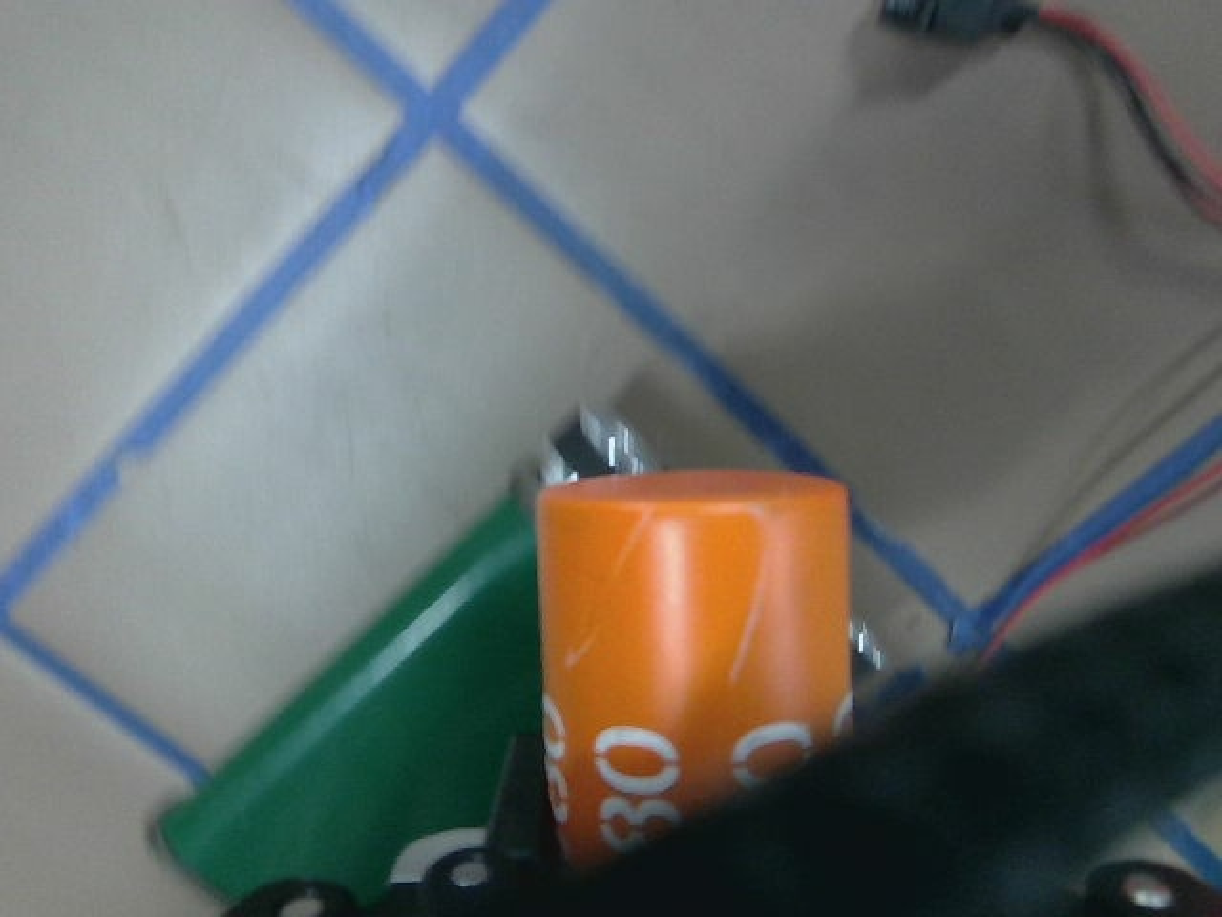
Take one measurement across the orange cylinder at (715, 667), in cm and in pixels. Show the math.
True size ≈ 4.3 cm
Opposite edges: (544, 673), (848, 663)
Size in pixels = sqrt((848 - 544)^2 + (673 - 663)^2) = 304 px
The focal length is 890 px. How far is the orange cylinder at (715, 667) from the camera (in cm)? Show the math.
Distance from the camera = focal length * true size / size in pixels = 890 * 4.3 / 304 = 12.6 cm
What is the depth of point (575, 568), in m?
0.122
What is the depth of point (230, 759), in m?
0.249
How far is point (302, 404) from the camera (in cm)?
28.1
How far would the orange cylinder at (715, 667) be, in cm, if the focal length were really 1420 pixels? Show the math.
Distance from the camera = focal length * true size / size in pixels = 1420 * 4.3 / 304 = 20.1 cm
